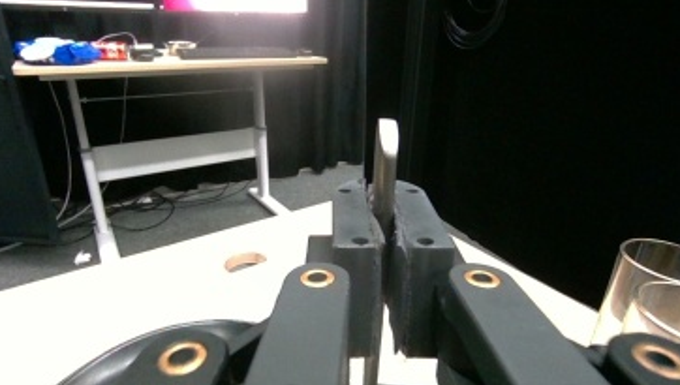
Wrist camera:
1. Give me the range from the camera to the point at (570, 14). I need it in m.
1.049 meters
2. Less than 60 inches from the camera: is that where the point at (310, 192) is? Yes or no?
no
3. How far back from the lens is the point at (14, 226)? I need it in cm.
138.5 centimeters
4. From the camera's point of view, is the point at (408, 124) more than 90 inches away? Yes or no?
no
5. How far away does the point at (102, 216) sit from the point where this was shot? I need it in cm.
159.7 centimeters
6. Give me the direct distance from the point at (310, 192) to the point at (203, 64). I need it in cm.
100.6 centimeters
